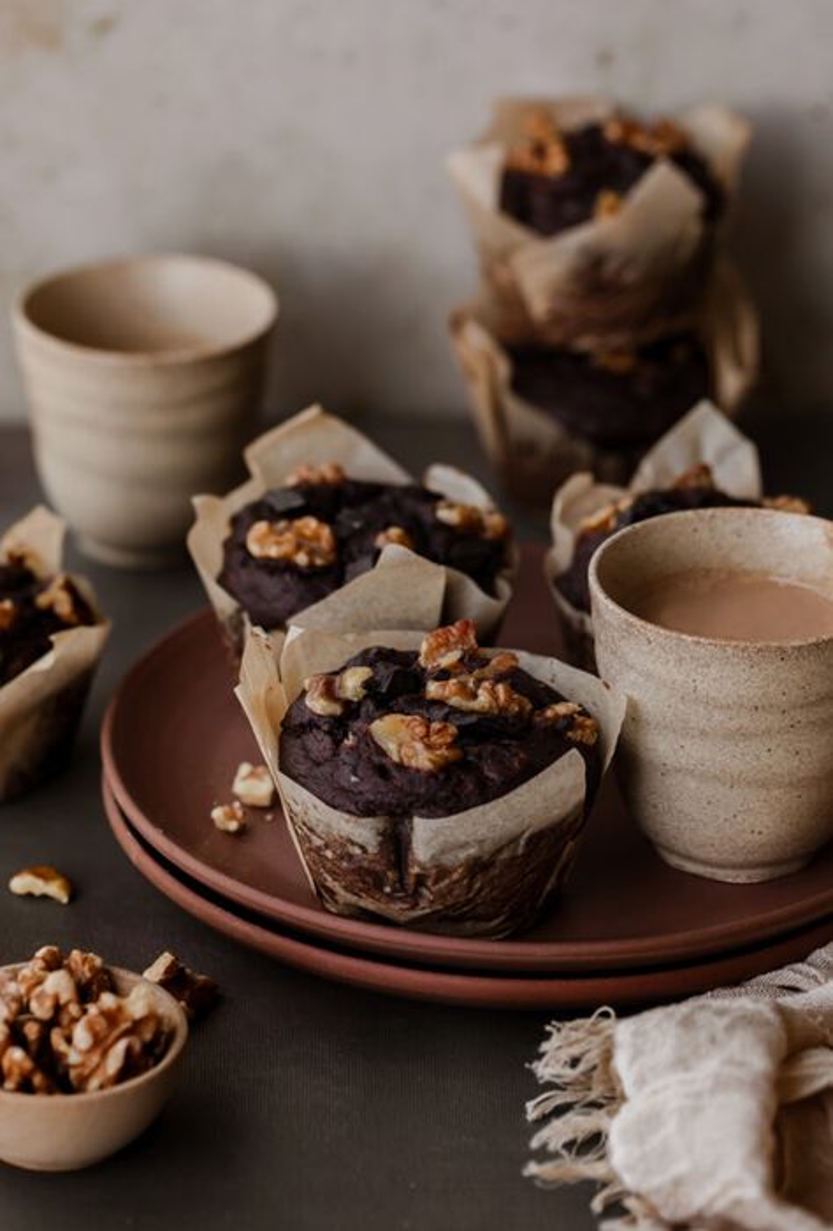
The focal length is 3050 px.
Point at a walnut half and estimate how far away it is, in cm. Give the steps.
Pixel: (417, 741)
Edge pixels: (368, 728), (461, 753)
Size in pixels = √((461 − 368)² + (753 − 728)²) = 96 px
True size ≈ 2.2 cm
Distance from the camera = focal length × true size / size in pixels = 3050 × 2.2 / 96 = 69.9 cm
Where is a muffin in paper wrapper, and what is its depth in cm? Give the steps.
Pixel: (434, 852)
Edge pixels: (238, 690), (561, 883)
Size in pixels = √((561 − 238)² + (883 − 690)²) = 376 px
True size ≈ 8.6 cm
Distance from the camera = focal length × true size / size in pixels = 3050 × 8.6 / 376 = 69.8 cm
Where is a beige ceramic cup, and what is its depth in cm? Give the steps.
Pixel: (143, 393)
Edge pixels: (108, 561), (171, 255)
Size in pixels = √((171 − 108)² + (561 − 255)²) = 312 px
True size ≈ 9.5 cm
Distance from the camera = focal length × true size / size in pixels = 3050 × 9.5 / 312 = 92.9 cm
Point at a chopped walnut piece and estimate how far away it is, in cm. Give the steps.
Pixel: (478, 695)
Edge pixels: (426, 686), (531, 706)
Size in pixels = √((531 − 426)² + (706 − 686)²) = 107 px
True size ≈ 2.5 cm
Distance from the camera = focal length × true size / size in pixels = 3050 × 2.5 / 107 = 71.3 cm
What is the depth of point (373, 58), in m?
0.98
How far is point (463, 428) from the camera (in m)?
1.04
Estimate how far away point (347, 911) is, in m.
0.71
